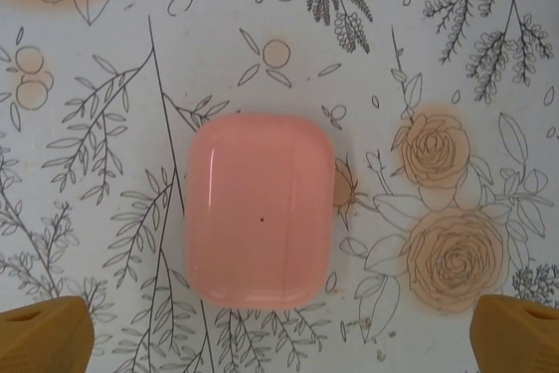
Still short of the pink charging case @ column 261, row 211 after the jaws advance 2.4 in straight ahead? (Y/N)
N
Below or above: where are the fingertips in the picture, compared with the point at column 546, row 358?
above
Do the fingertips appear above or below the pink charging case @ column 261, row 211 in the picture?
below
